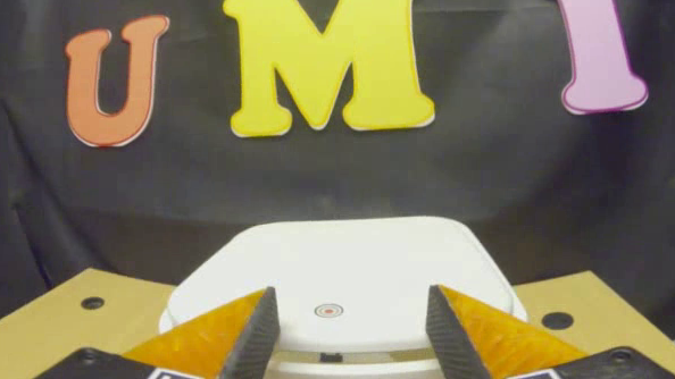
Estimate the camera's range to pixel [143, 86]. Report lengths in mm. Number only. 631
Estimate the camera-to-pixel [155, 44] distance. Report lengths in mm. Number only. 610
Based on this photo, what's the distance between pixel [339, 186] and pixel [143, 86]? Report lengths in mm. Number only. 452
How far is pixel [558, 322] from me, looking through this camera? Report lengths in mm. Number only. 491
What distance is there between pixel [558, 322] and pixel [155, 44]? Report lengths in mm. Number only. 947
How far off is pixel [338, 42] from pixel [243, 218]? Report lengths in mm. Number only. 391
